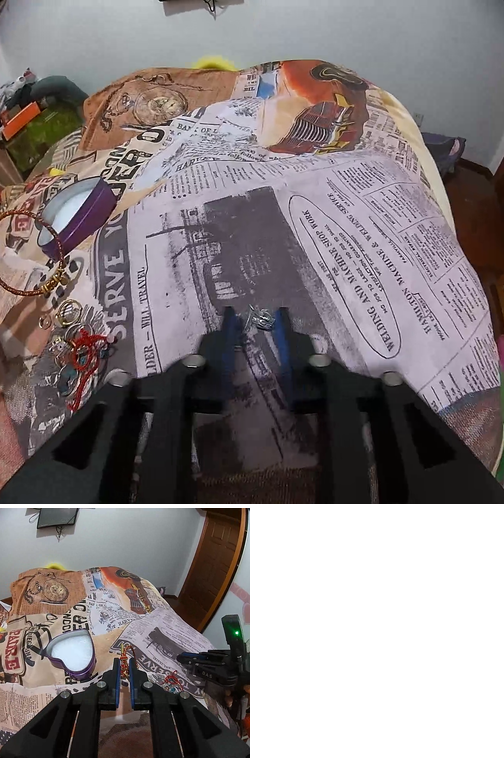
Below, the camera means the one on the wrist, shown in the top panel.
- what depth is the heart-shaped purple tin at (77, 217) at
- The heart-shaped purple tin at (77, 217) sits about 18.3 cm away.
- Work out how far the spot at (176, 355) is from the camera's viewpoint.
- 10.6 cm.
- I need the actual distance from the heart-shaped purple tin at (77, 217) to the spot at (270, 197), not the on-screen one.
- I'd say 18.0 cm.
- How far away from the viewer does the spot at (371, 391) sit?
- It's roughly 6.2 cm from the lens.
